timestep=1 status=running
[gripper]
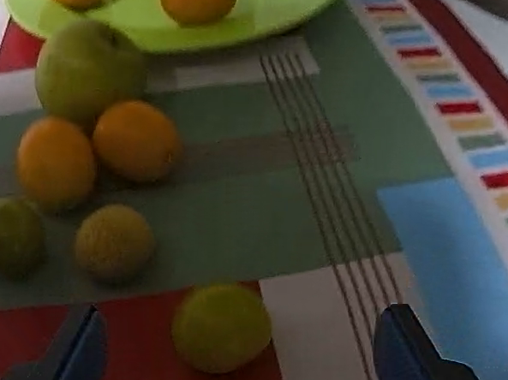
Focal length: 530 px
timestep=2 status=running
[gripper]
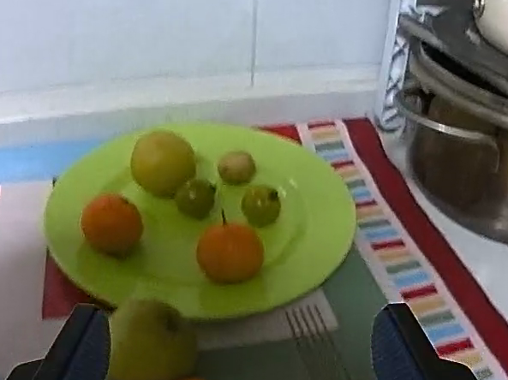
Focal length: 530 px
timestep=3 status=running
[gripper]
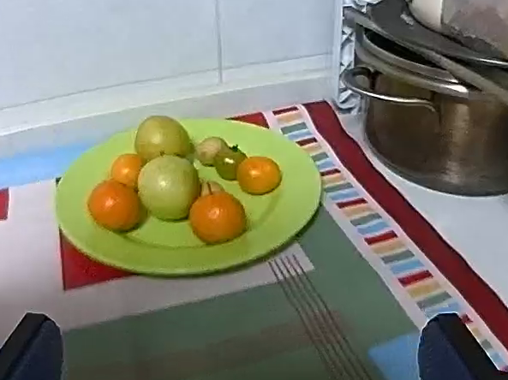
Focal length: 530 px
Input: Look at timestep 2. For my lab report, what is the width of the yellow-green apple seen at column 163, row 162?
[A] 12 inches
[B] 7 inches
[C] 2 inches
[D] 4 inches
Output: C
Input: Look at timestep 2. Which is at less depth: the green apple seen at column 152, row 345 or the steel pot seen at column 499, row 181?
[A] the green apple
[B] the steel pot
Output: A
